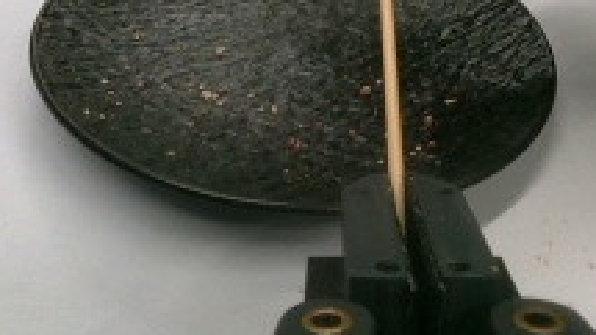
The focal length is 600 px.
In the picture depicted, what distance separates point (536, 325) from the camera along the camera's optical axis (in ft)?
0.224

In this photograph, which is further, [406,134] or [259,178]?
[406,134]

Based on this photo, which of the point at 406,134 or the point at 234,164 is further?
the point at 406,134

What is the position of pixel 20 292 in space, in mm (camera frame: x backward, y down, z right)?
(-181, 37, -81)

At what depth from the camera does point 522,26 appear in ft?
0.865

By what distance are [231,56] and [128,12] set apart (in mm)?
50

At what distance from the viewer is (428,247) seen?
8.3 cm

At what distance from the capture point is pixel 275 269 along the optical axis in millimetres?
190

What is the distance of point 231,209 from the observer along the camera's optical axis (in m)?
0.207

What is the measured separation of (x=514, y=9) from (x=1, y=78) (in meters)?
0.223

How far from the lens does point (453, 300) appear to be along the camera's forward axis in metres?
0.074

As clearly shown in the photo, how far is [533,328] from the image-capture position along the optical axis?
0.221 ft

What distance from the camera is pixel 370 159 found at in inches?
8.27

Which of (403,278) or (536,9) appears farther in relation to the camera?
(536,9)

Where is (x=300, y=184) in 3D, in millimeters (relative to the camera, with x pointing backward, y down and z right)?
(-192, 5, 1)

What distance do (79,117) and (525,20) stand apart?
19.1 cm

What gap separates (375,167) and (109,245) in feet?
0.297
